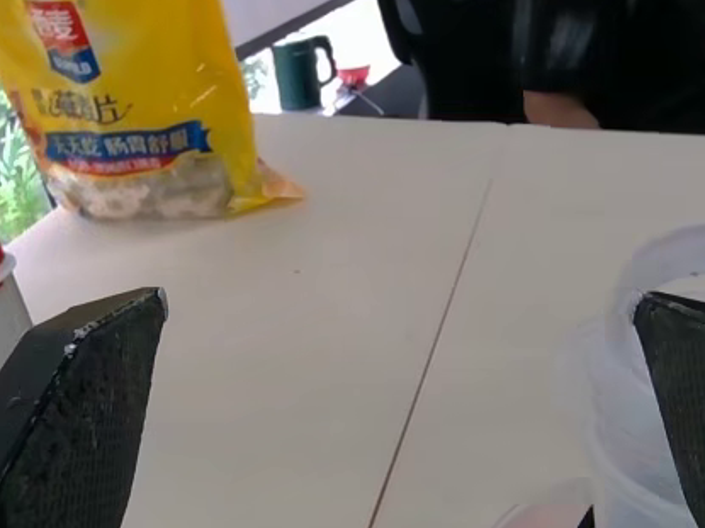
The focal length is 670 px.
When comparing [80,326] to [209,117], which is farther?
[209,117]

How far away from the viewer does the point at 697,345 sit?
0.283ft

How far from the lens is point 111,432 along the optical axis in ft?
0.256

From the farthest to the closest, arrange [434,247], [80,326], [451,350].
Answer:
[434,247] > [451,350] > [80,326]

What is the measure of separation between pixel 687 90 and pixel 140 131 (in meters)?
0.768

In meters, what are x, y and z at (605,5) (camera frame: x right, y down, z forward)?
(0.330, -0.338, 0.877)

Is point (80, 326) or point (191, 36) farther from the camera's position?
point (191, 36)

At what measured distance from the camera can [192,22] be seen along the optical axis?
1.562 ft

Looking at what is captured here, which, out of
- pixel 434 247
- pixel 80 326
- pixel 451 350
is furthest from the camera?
pixel 434 247

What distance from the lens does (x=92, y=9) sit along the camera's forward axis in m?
0.438

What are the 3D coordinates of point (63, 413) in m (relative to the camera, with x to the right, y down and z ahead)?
(-0.030, 0.015, 0.067)

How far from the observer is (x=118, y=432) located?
8.0 centimetres

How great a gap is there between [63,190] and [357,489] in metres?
0.361

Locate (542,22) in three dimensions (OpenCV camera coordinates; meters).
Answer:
(0.255, -0.324, 0.902)

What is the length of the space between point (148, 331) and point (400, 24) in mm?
1135

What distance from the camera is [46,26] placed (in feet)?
1.484

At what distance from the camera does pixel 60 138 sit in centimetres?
50.3

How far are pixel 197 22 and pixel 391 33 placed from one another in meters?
0.738

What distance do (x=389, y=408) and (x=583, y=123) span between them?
0.679 meters

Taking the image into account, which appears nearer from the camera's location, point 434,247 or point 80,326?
point 80,326

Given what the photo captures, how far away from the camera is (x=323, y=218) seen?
560 mm

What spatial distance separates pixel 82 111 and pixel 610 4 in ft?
2.307

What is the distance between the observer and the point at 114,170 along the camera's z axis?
511 mm
